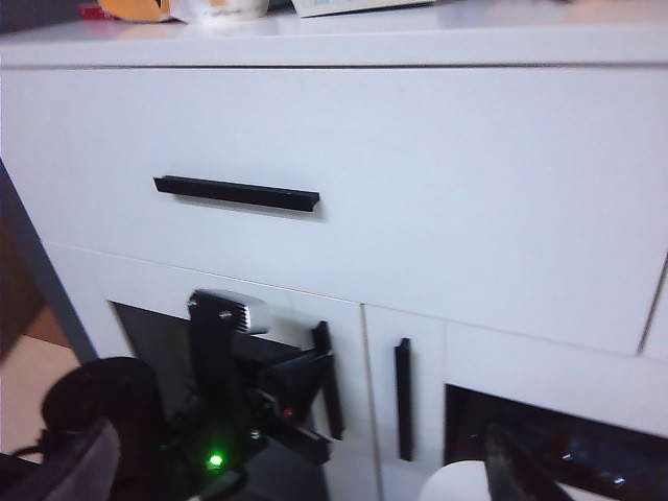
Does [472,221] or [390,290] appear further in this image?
[390,290]

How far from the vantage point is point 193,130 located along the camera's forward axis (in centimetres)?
37.3

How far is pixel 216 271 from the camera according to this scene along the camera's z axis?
1.482 feet

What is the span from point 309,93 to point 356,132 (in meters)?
0.04

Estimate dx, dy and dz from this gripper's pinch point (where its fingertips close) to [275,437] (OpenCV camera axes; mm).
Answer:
(-38, 99, 247)

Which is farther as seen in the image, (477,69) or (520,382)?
(520,382)

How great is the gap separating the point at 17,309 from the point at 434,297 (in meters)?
1.98

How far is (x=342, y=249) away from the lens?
37.4 centimetres

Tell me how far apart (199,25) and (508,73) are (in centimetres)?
26.0

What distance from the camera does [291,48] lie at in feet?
1.00

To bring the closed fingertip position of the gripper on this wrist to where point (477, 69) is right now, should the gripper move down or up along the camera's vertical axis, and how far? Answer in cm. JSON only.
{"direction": "up", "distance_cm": 13.7}

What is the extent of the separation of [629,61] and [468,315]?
194mm

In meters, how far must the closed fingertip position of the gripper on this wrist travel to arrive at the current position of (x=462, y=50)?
0.24

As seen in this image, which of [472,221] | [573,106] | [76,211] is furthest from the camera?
[76,211]

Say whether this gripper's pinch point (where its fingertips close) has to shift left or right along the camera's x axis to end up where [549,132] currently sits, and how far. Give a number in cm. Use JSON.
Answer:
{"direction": "right", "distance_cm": 12.6}

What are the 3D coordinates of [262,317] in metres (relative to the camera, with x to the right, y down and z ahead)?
(-0.053, 0.047, 0.327)

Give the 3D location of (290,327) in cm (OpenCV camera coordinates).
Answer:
(-4.7, 7.4, 44.9)

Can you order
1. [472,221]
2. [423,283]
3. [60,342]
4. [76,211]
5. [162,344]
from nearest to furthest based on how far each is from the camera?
[472,221], [423,283], [76,211], [162,344], [60,342]

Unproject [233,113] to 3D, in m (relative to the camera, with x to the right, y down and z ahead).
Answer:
(-0.078, -0.100, 0.349)

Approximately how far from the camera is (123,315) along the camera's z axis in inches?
22.77

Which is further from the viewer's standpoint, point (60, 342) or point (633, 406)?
point (60, 342)

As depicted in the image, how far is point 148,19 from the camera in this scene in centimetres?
43.6

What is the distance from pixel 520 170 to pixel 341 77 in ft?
0.41

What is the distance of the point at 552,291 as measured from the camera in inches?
12.51

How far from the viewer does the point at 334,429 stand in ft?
1.58

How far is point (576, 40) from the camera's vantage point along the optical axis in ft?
0.79

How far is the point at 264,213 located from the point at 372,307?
118 millimetres
